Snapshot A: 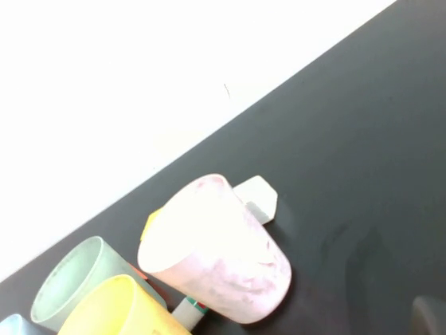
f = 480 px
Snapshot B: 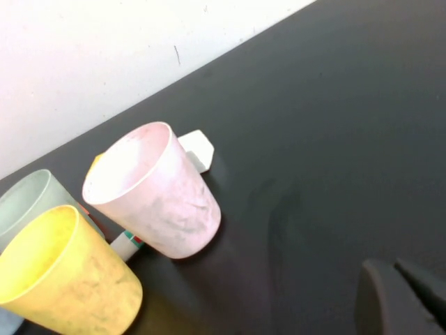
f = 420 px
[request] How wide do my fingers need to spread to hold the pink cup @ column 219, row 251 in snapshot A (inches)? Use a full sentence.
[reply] A gripper closing on the pink cup @ column 219, row 251 in snapshot A needs an opening of about 2.3 inches.
